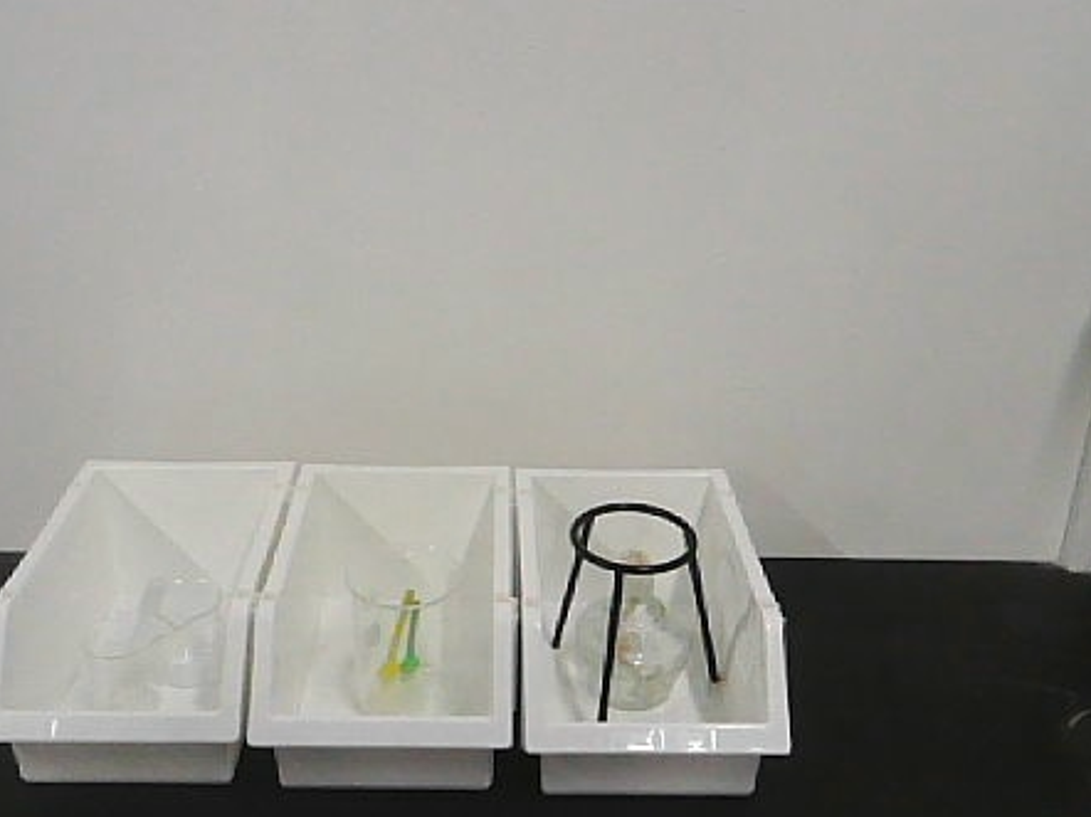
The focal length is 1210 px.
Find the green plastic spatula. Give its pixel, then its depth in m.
(410, 662), 0.824 m
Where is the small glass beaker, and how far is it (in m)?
(134, 635), 0.877 m
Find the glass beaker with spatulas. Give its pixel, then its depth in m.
(401, 642), 0.816 m
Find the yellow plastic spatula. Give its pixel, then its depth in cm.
(393, 665), 82.2 cm
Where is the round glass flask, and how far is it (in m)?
(652, 610), 0.814 m
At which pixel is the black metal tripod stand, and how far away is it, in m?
(652, 507), 0.883 m
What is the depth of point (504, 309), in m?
0.908
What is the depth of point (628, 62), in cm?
83.3
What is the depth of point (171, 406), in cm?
93.8
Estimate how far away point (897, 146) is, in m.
0.860
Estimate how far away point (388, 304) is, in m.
0.908
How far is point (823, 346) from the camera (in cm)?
91.1
